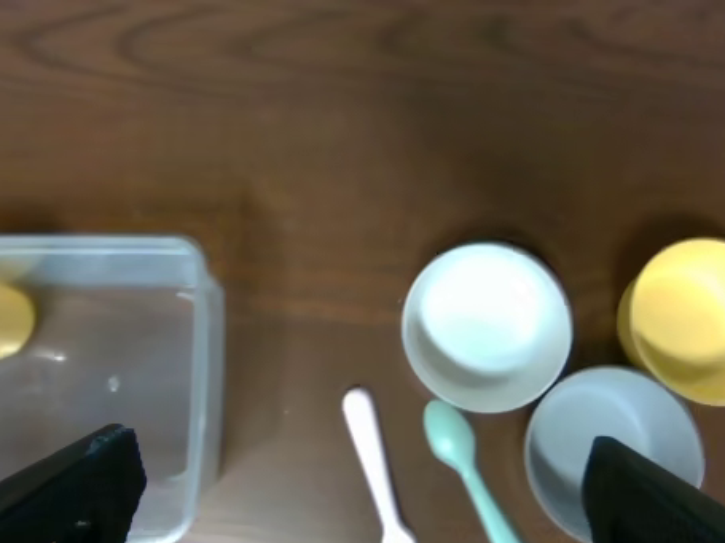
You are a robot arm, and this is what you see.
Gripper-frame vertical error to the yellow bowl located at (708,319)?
down by 12.3 cm
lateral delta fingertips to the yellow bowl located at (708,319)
right by 27.8 cm
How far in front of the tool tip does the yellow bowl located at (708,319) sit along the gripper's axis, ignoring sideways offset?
29.0 cm
